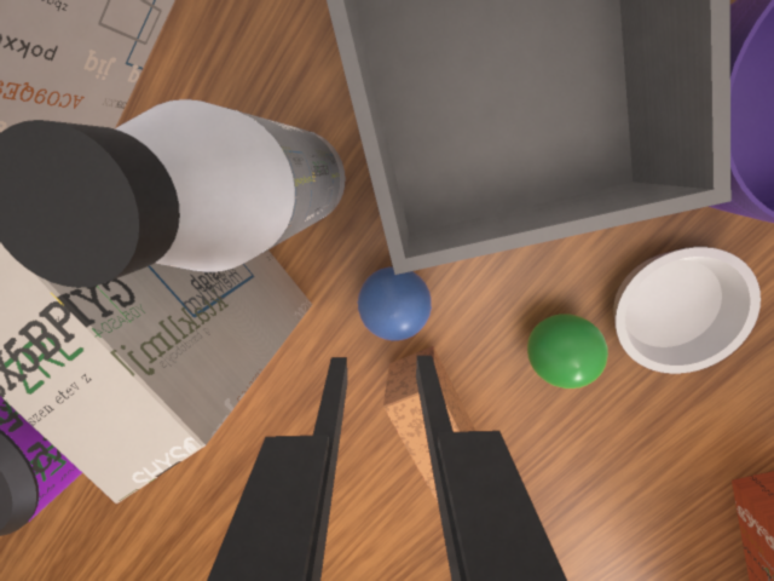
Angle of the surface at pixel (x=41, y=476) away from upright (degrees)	1°
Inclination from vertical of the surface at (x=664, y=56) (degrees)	0°
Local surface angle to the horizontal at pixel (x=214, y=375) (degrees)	90°
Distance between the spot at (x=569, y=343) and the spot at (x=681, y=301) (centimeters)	7.8 cm
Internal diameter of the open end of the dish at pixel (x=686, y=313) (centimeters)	6.1 cm
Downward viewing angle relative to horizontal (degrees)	72°
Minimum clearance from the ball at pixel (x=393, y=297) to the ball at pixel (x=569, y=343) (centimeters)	5.7 cm
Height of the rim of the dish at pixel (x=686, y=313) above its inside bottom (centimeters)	1.3 cm
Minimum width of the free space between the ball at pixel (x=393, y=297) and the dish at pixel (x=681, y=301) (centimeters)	9.8 cm
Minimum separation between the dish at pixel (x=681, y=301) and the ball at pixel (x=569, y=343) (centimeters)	0.9 cm
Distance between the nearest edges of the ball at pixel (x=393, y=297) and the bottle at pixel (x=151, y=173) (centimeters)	3.9 cm
